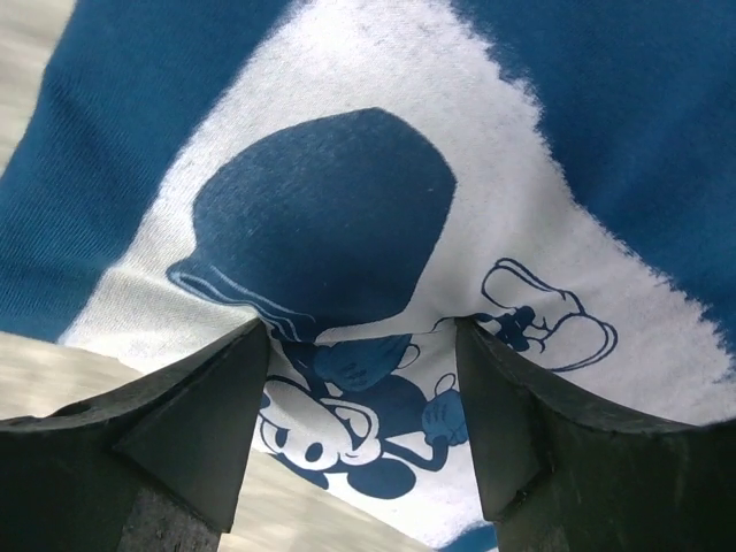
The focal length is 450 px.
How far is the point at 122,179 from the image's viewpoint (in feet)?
0.38

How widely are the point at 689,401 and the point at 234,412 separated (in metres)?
0.15

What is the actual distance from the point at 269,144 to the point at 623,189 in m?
0.09

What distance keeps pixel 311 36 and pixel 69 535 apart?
0.325ft

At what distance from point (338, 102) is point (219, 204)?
4.2 centimetres

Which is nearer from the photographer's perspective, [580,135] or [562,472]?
[562,472]

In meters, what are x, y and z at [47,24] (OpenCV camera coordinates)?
(-0.086, -0.065, 0.117)

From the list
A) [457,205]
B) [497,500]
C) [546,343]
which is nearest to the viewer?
[497,500]

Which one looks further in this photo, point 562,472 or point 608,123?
point 608,123

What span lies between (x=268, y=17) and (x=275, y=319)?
0.08m

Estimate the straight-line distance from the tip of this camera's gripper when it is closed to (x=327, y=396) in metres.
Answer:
0.03

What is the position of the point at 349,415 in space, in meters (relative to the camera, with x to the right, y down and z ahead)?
(-0.010, 0.051, 0.162)

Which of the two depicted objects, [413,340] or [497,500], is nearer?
[497,500]

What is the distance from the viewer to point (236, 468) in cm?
11.5

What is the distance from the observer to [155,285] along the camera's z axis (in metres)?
0.14

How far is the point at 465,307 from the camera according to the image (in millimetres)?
135

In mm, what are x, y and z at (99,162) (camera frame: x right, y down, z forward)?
(-70, -28, 113)

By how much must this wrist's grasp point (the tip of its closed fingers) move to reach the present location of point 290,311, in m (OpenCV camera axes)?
(-0.021, -0.007, -0.014)

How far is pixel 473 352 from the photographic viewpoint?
12.3cm

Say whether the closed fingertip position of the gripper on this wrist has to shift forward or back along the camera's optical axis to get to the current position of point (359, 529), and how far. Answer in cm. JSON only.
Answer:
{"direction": "forward", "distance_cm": 10.0}

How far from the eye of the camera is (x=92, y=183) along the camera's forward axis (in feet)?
0.38

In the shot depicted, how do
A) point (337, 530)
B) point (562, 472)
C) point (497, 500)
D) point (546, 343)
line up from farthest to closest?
1. point (337, 530)
2. point (546, 343)
3. point (497, 500)
4. point (562, 472)

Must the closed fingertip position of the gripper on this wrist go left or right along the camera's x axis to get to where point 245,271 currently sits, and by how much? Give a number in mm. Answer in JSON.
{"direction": "left", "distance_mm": 32}

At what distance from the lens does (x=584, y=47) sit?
0.10 m

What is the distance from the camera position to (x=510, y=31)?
96 mm

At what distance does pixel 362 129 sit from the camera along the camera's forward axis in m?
0.11

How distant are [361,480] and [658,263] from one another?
13.5 cm
